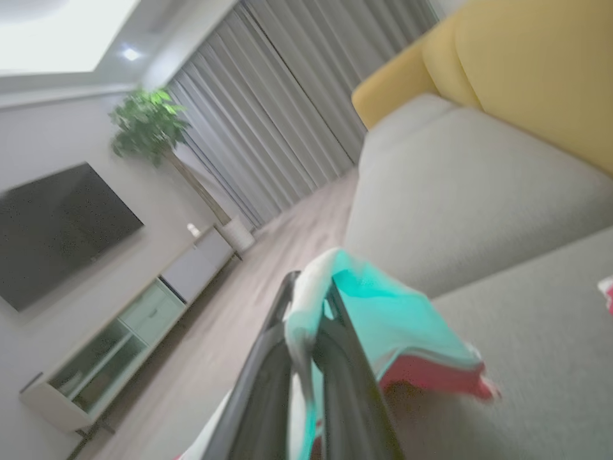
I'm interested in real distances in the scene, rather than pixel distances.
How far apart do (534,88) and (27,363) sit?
2757 millimetres

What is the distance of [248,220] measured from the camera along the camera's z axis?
4459 millimetres

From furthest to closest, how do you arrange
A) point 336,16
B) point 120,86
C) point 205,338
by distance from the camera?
point 120,86 > point 336,16 > point 205,338

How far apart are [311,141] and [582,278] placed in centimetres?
370.0

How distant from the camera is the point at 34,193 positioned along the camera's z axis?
2.35 metres

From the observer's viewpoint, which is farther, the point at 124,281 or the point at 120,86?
the point at 120,86

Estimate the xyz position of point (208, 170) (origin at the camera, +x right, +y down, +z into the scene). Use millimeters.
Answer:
(-1310, -783, 4236)

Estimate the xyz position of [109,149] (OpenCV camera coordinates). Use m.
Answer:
(-1.997, -0.817, 3.194)

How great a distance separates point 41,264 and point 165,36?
9.148 ft

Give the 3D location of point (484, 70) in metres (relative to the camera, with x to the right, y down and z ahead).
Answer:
(0.572, -0.513, 1.036)

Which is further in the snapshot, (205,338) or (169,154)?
(169,154)

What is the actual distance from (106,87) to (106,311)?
2.61 metres

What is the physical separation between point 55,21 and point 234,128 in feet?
6.14

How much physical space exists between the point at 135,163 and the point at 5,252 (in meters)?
1.61

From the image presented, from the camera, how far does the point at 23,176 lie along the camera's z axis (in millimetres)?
2406

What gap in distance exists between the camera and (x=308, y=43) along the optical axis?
11.284ft

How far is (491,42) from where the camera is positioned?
84.1 centimetres

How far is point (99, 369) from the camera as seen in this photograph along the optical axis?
1.91 metres

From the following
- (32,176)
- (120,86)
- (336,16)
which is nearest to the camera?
(32,176)

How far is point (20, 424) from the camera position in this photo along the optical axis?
164.1 centimetres

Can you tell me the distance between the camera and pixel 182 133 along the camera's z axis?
3505 mm

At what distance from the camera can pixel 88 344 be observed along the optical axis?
195.7cm

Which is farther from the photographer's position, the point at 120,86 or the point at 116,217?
the point at 120,86
